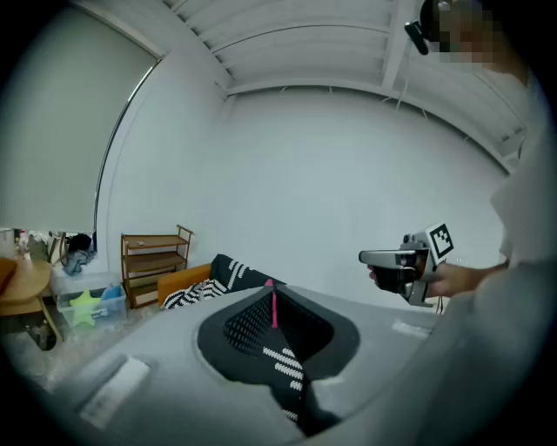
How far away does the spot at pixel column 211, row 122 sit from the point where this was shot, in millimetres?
1403 mm.

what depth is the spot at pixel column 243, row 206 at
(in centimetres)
Depth: 130.0 cm.

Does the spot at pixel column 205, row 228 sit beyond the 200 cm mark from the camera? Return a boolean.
False

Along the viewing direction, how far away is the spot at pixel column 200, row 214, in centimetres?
Maybe 145.1 cm.

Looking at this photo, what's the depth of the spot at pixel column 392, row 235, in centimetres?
It's roughly 89.0 cm from the lens.

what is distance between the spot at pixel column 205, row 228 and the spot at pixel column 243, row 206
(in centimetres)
They're about 55.4 cm apart.

